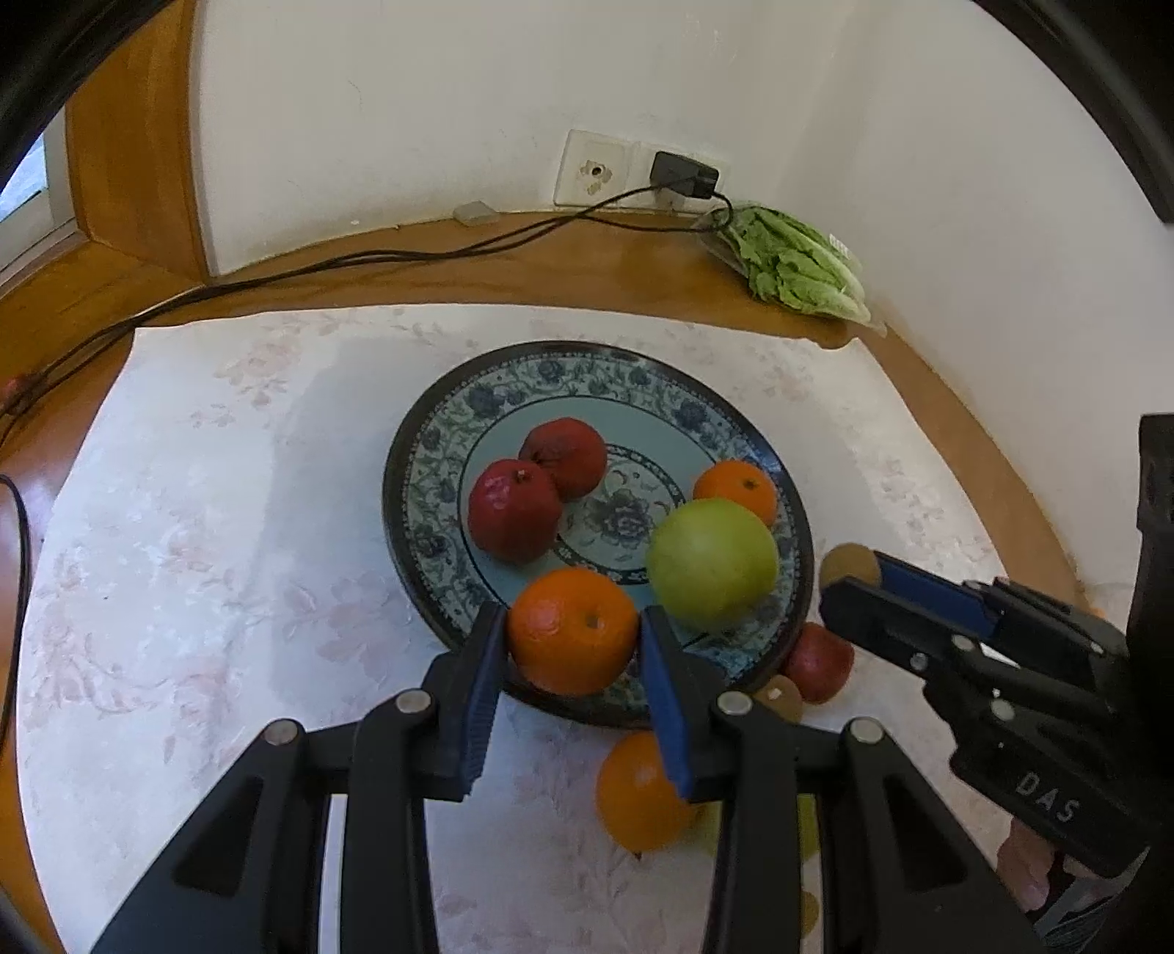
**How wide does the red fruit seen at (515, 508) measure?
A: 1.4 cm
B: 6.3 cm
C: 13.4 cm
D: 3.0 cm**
D

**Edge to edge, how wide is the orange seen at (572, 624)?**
3.3 cm.

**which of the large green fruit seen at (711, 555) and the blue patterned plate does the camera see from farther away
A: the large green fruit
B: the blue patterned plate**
B

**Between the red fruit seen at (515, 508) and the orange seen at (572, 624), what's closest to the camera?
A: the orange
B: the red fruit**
A

